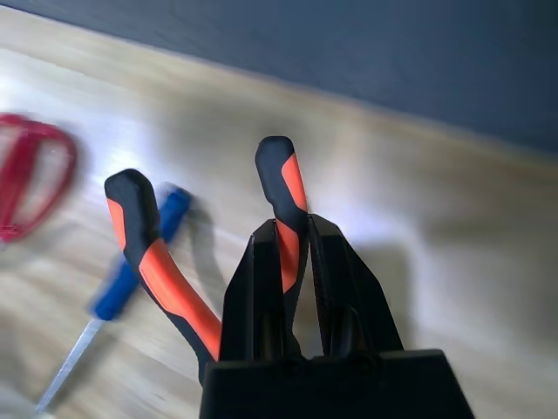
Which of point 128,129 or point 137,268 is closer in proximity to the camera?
point 137,268

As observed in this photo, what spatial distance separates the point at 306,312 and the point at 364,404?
0.121 metres

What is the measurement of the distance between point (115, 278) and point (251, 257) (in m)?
0.129

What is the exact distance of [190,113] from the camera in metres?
0.227

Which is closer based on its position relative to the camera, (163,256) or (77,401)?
(163,256)

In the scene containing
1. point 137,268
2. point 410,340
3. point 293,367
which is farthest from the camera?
point 410,340

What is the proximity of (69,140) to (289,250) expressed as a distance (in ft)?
0.638

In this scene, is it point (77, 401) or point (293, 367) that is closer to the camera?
point (293, 367)

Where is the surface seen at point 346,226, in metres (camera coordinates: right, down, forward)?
(0.040, 0.009, 0.191)

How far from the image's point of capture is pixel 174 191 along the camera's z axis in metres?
0.207

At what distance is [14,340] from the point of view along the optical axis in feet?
0.688

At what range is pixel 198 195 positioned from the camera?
0.211 m

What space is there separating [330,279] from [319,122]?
0.136m

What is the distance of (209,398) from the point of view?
0.060 metres

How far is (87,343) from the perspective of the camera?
0.201m

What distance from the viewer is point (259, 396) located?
6.0 centimetres

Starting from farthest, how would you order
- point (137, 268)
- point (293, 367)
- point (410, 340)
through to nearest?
point (410, 340)
point (137, 268)
point (293, 367)

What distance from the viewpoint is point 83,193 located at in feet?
0.751

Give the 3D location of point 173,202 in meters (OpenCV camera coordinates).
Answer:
(-0.059, -0.004, 0.199)

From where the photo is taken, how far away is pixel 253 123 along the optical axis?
0.218 m

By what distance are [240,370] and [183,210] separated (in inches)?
5.87

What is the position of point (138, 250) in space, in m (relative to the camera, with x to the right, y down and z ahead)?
(-0.049, 0.015, 0.123)
